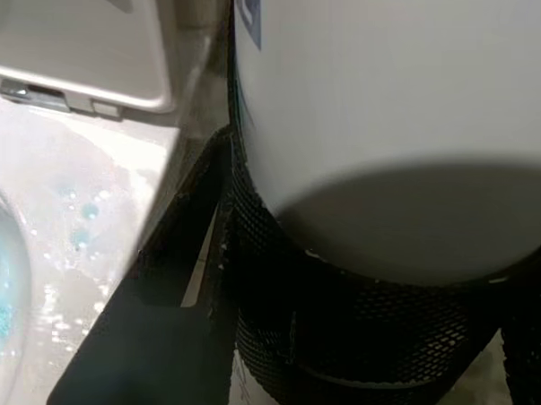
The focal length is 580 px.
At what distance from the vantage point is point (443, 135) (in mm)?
61

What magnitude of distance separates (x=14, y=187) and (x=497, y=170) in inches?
18.99

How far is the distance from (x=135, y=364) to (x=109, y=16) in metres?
0.33

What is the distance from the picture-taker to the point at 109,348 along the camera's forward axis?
7.8 centimetres

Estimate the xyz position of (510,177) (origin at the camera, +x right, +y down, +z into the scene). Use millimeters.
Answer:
(28, -3, 65)

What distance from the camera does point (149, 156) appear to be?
501mm

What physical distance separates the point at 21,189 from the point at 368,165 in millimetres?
472

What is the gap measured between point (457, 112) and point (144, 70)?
0.38m

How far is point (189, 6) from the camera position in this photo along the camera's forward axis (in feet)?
1.28

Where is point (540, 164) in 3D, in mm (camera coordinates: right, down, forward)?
(31, -4, 65)

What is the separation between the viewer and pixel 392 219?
2.81 inches

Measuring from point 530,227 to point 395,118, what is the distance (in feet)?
0.09

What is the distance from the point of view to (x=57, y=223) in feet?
1.59

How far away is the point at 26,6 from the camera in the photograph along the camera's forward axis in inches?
14.78

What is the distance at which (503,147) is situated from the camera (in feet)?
0.20

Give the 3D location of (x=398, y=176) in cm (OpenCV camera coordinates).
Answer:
(1.5, -0.3, 6.6)

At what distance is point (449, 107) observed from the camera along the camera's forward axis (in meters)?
0.06
